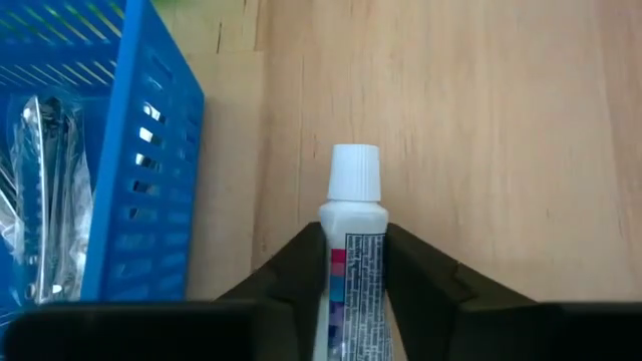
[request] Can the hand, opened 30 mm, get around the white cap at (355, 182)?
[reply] yes
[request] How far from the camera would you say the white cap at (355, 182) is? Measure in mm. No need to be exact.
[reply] 98
